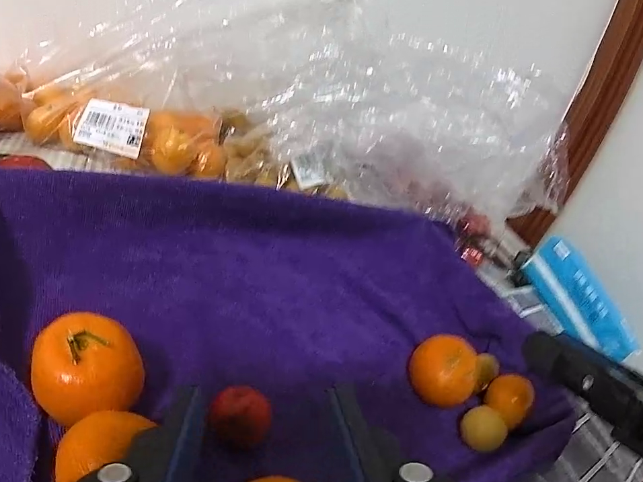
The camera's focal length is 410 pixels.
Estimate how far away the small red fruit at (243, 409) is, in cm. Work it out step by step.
Real size ~ 2.4 cm
Opposite edges: (226, 442), (254, 389)
Size in pixels = sqrt((254 - 226)**2 + (442 - 389)**2) = 60 px
Distance = focal length * real size / size in pixels = 410 * 2.4 / 60 = 16.4 cm
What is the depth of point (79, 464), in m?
0.101
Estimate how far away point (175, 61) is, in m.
0.280
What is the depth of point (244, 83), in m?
0.309
